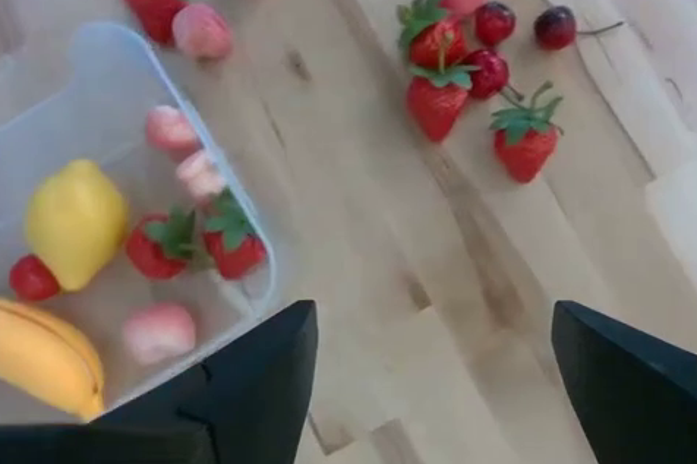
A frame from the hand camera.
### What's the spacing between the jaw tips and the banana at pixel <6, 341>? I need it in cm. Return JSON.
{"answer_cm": 22.8}

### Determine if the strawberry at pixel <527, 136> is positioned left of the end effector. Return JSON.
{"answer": false}

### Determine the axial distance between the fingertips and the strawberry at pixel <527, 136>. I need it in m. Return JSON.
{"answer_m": 0.144}

